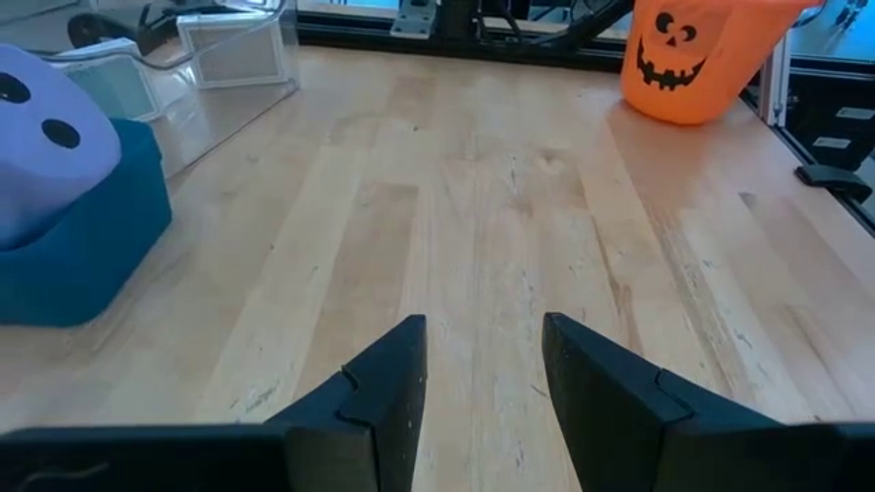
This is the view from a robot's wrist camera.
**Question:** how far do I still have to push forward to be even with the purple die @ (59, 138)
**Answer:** Looks like 13.4 centimeters.

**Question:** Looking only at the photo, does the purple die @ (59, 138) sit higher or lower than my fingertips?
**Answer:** The purple die @ (59, 138) is higher in the photo.

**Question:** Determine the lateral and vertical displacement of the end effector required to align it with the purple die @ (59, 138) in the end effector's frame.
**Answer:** Move the gripper 20.6 centimeters left and 3.3 centimeters up.

